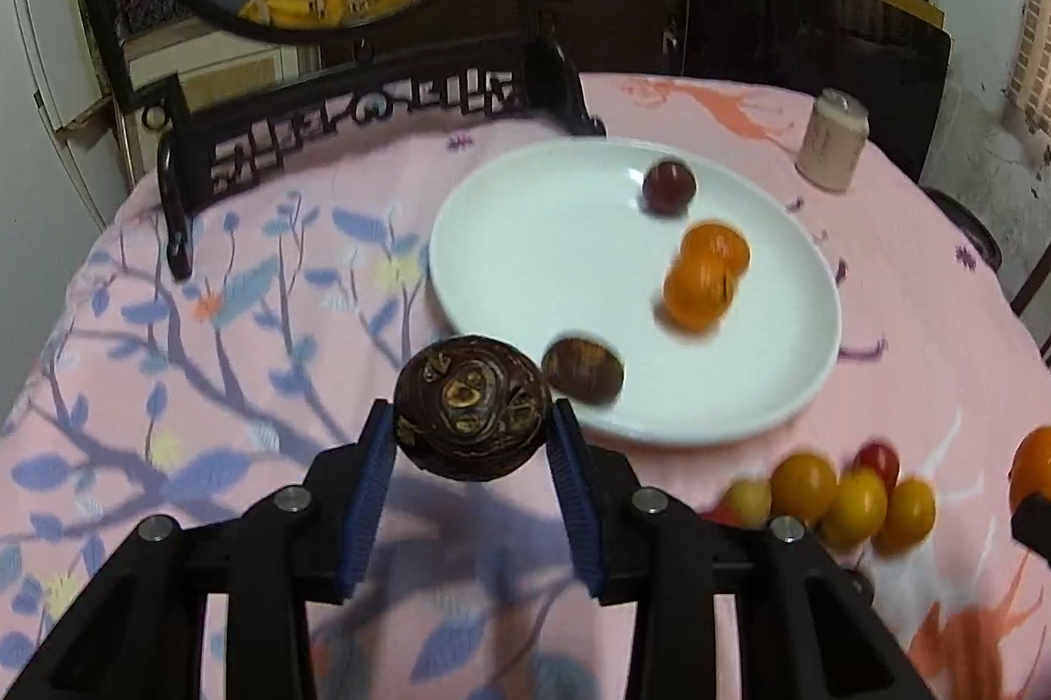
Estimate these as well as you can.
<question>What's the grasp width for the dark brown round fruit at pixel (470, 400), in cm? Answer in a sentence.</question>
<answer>The physical width of the dark brown round fruit at pixel (470, 400) comes out to 3.8 cm.</answer>
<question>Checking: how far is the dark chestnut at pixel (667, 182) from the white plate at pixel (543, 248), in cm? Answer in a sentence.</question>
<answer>The dark chestnut at pixel (667, 182) and the white plate at pixel (543, 248) sit about 10.3 cm from each other.</answer>
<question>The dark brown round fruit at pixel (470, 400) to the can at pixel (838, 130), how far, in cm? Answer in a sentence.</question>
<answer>The distance separating the dark brown round fruit at pixel (470, 400) and the can at pixel (838, 130) is roughly 44.0 cm.</answer>
